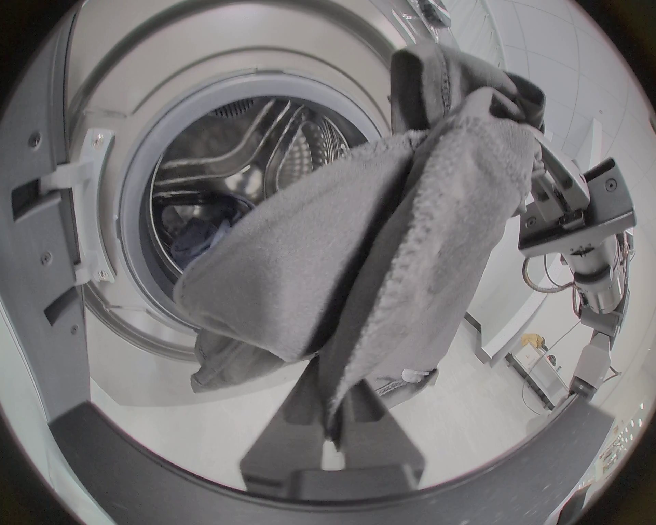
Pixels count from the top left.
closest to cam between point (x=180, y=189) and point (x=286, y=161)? point (x=180, y=189)
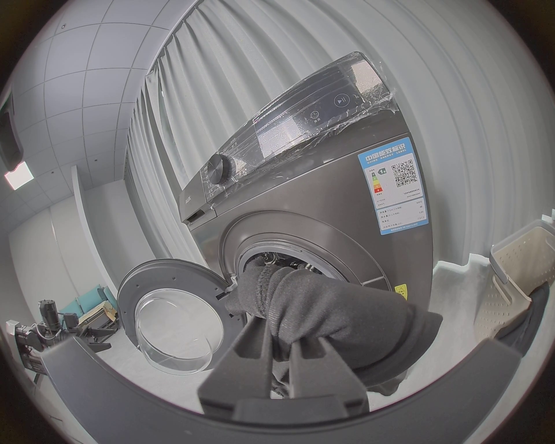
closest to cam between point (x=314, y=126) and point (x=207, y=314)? point (x=314, y=126)
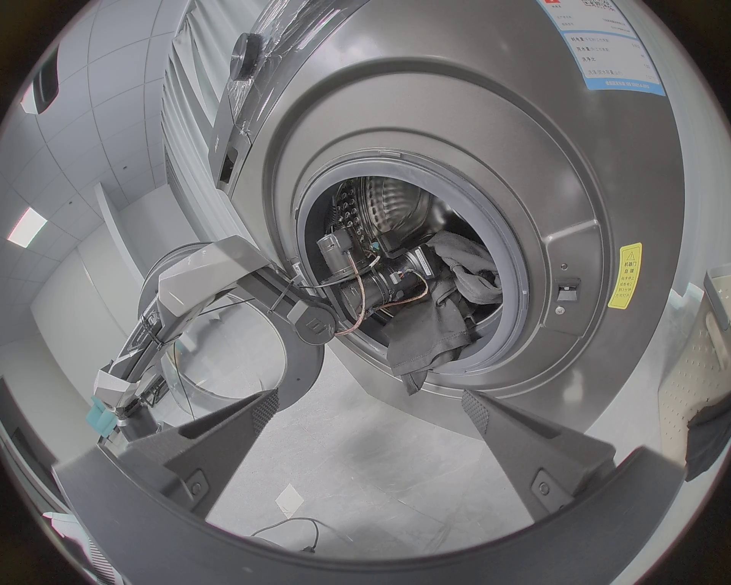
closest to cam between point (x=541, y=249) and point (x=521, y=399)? point (x=541, y=249)
